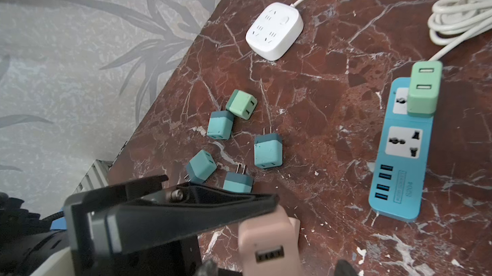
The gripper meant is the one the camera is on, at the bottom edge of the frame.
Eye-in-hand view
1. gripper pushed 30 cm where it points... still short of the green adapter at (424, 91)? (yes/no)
no
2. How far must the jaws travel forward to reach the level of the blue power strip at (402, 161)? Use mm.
156 mm.
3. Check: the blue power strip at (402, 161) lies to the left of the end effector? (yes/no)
no
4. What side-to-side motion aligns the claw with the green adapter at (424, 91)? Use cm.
15.5 cm to the right, more or less.
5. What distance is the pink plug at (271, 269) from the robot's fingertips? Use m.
About 0.004 m from the pink plug at (271, 269).
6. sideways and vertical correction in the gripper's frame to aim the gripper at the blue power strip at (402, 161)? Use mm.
Go 149 mm to the right and 48 mm down.
